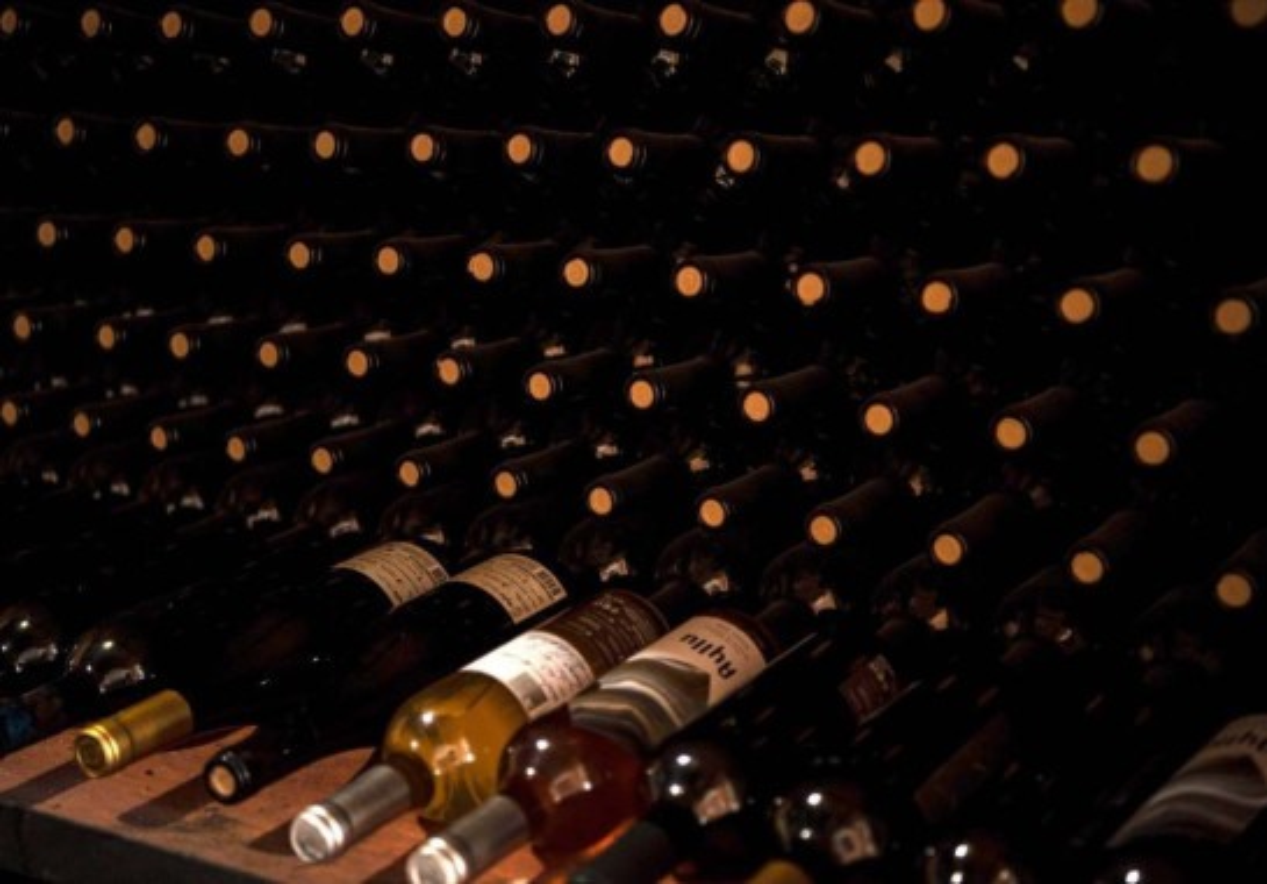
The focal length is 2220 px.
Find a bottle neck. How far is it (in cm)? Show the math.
Position in the image: (354, 810)
Opposite edges: (291, 847), (414, 778)
Size in pixels = sqrt((414 - 291)^2 + (847 - 778)^2) = 141 px
True size: about 7.1 cm
Depth = focal length * true size / size in pixels = 2220 * 7.1 / 141 = 111.8 cm
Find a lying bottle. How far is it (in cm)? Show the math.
Position in the image: (426, 652)
Opposite edges: (212, 792), (654, 522)
Size in pixels = sqrt((654 - 212)^2 + (792 - 522)^2) = 518 px
True size: about 30.2 cm
Depth = focal length * true size / size in pixels = 2220 * 30.2 / 518 = 129.4 cm
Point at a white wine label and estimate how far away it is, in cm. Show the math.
Position in the image: (673, 680)
Opposite edges: (573, 717), (754, 640)
Size in pixels = sqrt((754 - 573)^2 + (717 - 640)^2) = 197 px
True size: about 10.5 cm
Depth = focal length * true size / size in pixels = 2220 * 10.5 / 197 = 118.3 cm
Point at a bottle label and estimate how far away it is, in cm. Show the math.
Position in the image: (573, 650)
Opposite edges: (503, 682), (656, 610)
Size in pixels = sqrt((656 - 503)^2 + (682 - 610)^2) = 169 px
True size: about 9.4 cm
Depth = focal length * true size / size in pixels = 2220 * 9.4 / 169 = 123.5 cm
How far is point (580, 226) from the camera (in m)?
1.416
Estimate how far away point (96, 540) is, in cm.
149.5
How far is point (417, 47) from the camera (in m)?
1.382
